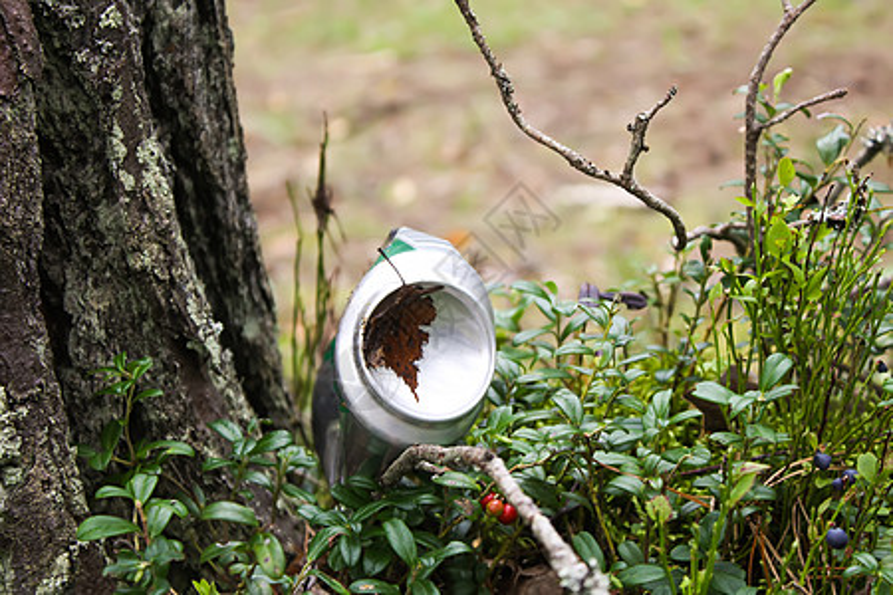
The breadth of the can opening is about 4.8 centimetres.
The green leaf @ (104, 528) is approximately 0.8 centimetres in width.
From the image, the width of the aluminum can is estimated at 5.9 centimetres.
